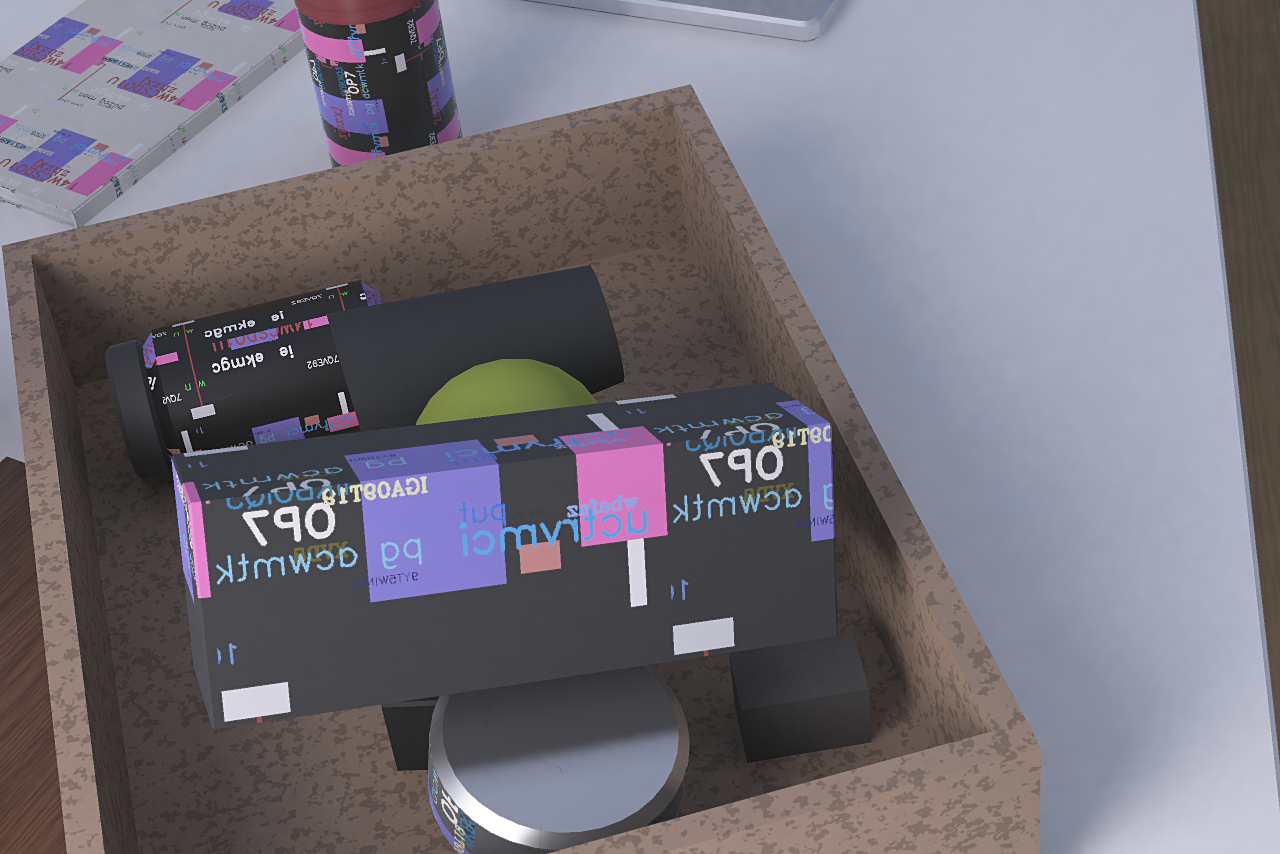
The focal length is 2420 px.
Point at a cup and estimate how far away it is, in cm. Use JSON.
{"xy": [471, 334], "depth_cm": 89.8}
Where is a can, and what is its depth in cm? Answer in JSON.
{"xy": [556, 761], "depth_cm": 77.8}
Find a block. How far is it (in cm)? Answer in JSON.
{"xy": [800, 697], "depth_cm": 83.5}
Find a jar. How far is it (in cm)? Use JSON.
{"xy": [235, 379], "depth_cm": 95.9}
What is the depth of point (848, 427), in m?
0.87
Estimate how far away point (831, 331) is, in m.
1.03
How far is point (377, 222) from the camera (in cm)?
103.6
